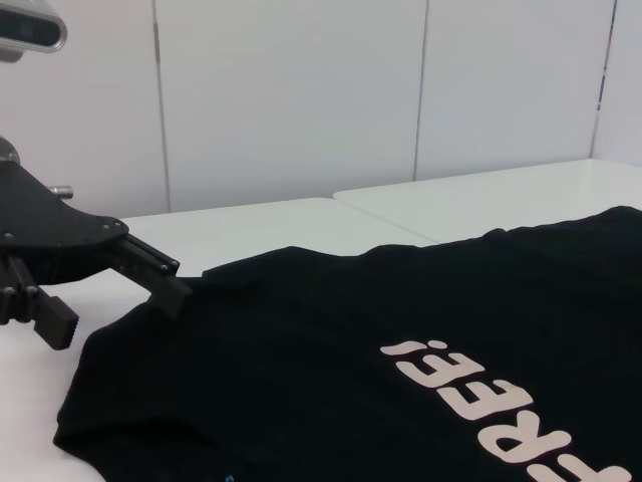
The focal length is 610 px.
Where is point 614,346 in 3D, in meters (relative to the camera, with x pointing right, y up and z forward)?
(0.212, -0.077, 0.452)

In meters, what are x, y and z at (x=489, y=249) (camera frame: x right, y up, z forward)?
(0.171, -0.008, 0.644)

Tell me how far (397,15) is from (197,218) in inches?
17.09

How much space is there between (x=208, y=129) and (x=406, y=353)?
522 mm

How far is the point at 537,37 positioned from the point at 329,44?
0.395 m

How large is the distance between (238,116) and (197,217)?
17.0 cm

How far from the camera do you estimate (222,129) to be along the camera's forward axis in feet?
2.774

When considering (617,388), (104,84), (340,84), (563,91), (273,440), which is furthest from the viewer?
(563,91)

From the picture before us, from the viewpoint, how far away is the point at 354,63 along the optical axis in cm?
90.4

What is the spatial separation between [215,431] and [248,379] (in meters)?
0.054

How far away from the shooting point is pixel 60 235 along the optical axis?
38.7 centimetres

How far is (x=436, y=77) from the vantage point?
38.43 inches

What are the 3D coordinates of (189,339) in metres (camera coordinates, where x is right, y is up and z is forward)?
(-0.097, -0.069, 0.428)

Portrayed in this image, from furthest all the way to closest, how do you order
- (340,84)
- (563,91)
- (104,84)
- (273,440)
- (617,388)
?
(563,91), (340,84), (104,84), (617,388), (273,440)

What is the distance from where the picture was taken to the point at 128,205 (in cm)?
81.8

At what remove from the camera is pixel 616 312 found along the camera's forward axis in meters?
0.511

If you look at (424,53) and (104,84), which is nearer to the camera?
(104,84)

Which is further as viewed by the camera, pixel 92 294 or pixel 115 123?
pixel 115 123

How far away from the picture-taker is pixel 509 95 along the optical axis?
1.055 meters

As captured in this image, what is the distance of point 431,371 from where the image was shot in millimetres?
405

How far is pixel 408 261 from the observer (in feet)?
1.966

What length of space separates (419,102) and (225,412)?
73.1 cm

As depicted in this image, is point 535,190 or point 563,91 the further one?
point 563,91
